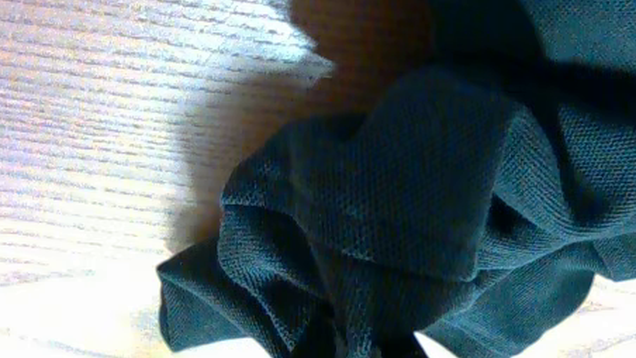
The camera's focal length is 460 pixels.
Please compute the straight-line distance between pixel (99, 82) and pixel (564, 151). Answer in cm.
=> About 13.2 centimetres
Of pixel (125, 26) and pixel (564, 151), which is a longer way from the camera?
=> Pixel (125, 26)
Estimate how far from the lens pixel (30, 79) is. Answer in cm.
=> About 14.2 centimetres
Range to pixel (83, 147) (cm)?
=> About 15.7 centimetres
